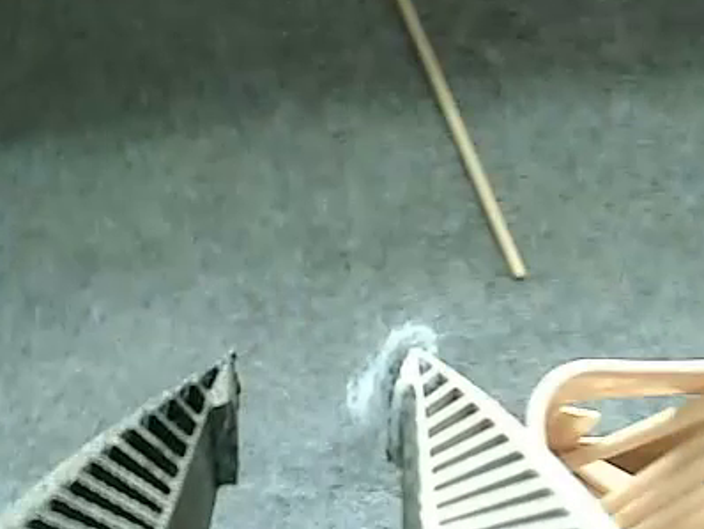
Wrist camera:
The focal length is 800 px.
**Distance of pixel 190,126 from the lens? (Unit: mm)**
414 mm.

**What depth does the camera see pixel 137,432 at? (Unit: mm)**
114 mm.

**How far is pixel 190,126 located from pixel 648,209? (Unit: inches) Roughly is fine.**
9 in.

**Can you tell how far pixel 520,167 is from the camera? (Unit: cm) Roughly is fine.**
39 cm.

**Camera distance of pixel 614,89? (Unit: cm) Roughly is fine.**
40 cm.

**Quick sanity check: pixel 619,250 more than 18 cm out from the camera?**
Yes.

